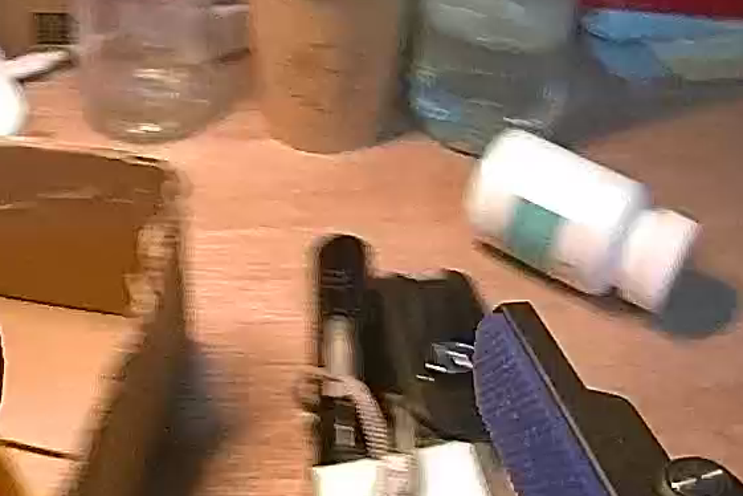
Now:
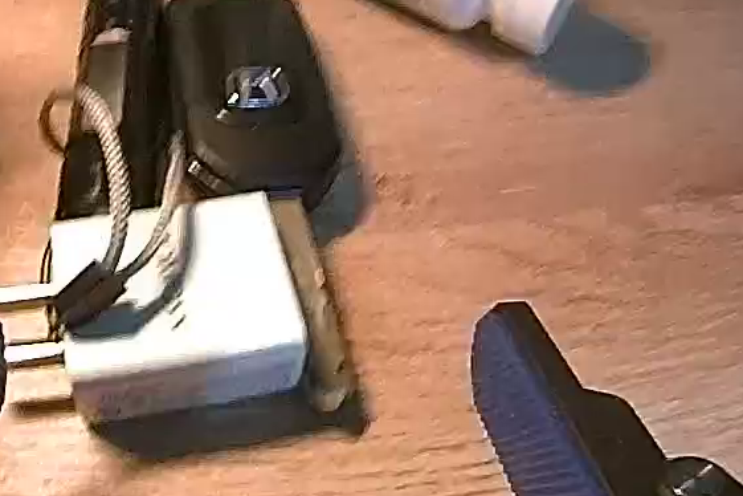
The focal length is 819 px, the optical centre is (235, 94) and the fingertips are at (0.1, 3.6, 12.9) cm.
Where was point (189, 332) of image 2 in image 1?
out of view
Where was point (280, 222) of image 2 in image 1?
[481, 461]
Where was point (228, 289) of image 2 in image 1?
out of view
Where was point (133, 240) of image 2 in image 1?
[382, 479]
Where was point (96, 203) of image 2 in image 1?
[349, 451]
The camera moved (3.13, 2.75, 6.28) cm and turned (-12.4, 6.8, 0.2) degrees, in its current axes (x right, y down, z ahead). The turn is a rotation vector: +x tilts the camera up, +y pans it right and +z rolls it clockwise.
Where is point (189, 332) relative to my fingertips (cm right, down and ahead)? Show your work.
Match in image 1: out of view, so can't triangulate
Estimated depth ≈ 13.3 cm
Right of the camera = (x - centre x) · depth / focal length = (189 - 235) · 13.3 / 819 = -0.7 cm
Down from the camera = (y - centre y) · depth / focal length = (332 - 94) · 13.3 / 819 = 3.9 cm
Offset = (right, down, depth) - fingertips = (-0.7, 3.9, 13.3) - (0.1, 3.6, 12.9) = (-0.8, 0.3, 0.4) cm
Between the fingers? yes
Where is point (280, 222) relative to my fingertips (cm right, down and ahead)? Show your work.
Match in image 1: (481, 461)
Lens distortion: too large to triangulate
Estimated depth ≈ 15.7 cm
Right of the camera = (x - centre x) · depth / focal length = (280 - 235) · 15.7 / 819 = 0.9 cm
Down from the camera = (y - centre y) · depth / focal length = (222 - 94) · 15.7 / 819 = 2.5 cm
Offset = (right, down, depth) - fingertips = (0.9, 2.5, 15.7) - (0.1, 3.6, 12.9) = (0.8, -1.1, 2.8) cm
Between the fingers? no
